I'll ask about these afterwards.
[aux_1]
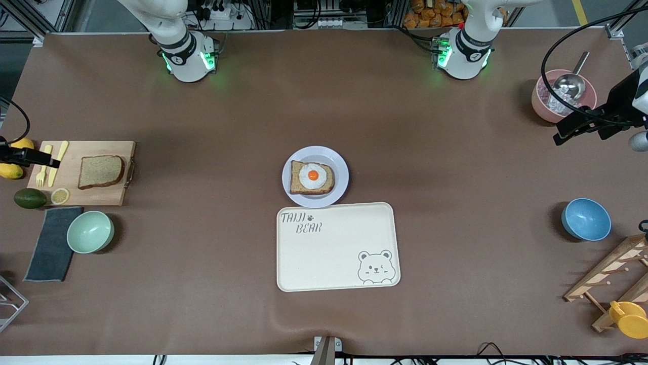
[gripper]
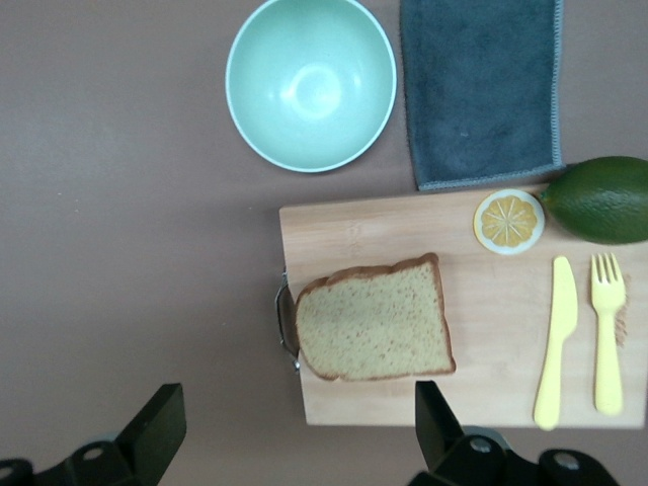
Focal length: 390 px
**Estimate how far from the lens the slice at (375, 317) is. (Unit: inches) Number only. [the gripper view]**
14.4

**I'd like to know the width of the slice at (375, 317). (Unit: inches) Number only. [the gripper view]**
5.5

